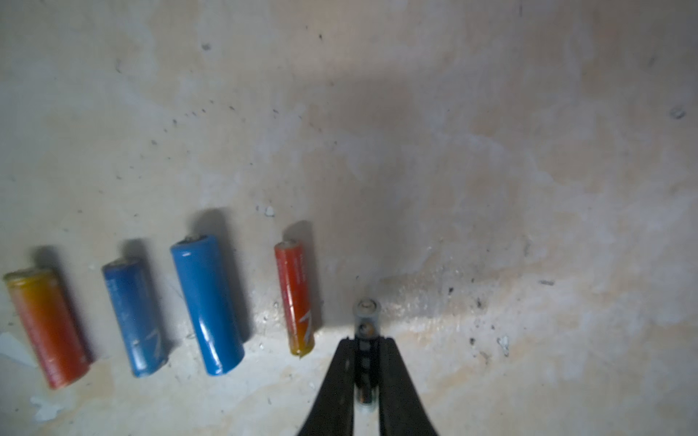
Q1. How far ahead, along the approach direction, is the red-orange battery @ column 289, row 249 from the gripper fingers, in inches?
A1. 0.5 inches

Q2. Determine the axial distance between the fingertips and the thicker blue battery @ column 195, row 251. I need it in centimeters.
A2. 0.6 centimeters

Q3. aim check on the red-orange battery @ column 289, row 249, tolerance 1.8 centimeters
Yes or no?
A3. no

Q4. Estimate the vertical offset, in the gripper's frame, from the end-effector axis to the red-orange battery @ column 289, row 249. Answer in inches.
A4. up: 1.5 inches

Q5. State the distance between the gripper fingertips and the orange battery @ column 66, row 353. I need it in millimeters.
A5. 107 millimeters

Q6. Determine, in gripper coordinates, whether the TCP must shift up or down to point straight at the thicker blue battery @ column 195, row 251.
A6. up

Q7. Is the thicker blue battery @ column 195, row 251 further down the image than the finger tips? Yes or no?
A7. no

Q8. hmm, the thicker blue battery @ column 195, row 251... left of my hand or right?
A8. left

